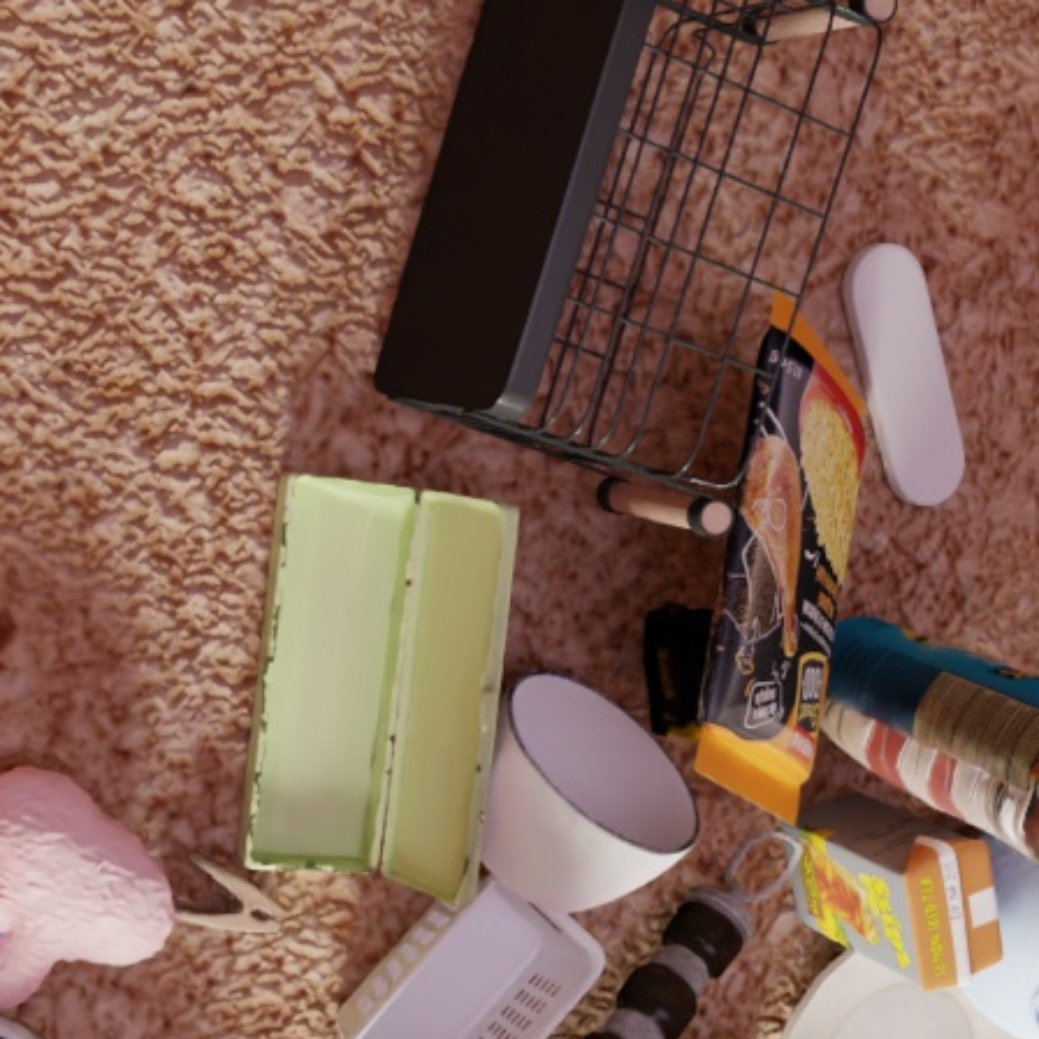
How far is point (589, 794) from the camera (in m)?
0.977
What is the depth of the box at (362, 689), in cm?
98.4
